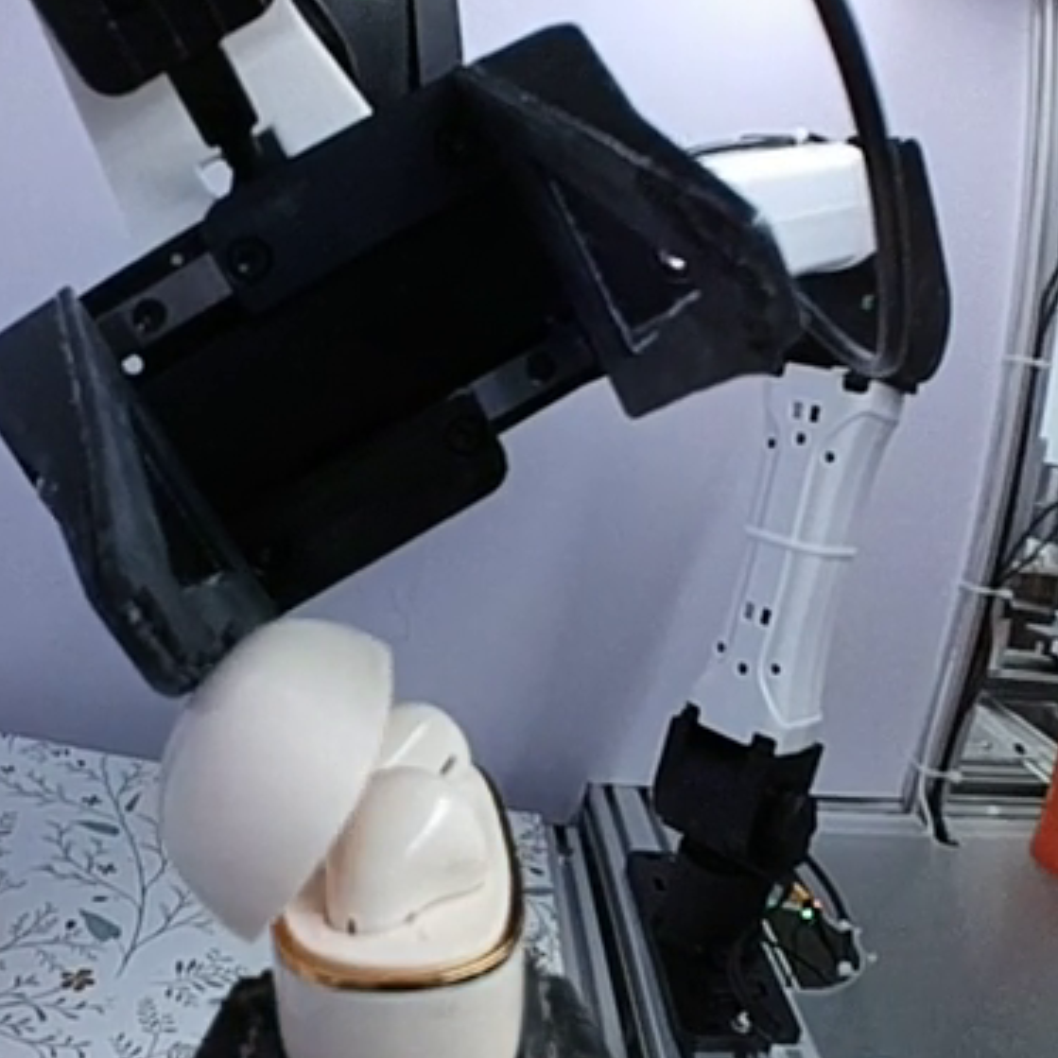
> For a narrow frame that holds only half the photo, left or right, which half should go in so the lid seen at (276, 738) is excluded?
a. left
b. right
b
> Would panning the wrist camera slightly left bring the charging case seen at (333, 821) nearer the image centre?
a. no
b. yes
b
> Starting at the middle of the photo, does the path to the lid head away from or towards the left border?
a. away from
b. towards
b
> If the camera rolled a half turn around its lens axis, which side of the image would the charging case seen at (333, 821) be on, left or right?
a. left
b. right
b
